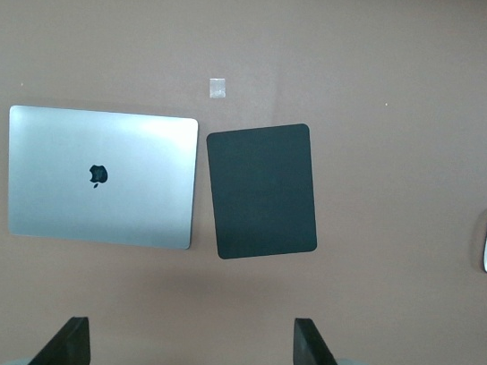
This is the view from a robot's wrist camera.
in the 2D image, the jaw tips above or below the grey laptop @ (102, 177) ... below
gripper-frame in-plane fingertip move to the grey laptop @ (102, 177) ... left 6.7 inches and up 2.2 inches
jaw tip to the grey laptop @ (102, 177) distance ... 17.2 inches
